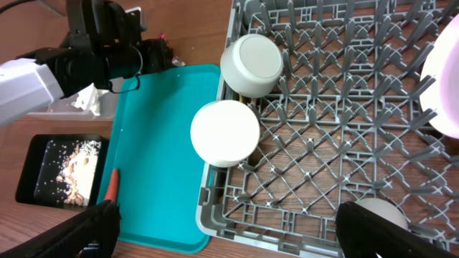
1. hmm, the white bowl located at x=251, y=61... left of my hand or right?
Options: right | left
right
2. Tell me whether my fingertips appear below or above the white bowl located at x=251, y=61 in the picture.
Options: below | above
below
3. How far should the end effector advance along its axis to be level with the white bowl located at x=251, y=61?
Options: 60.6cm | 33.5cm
33.5cm
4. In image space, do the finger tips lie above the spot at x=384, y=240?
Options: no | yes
yes
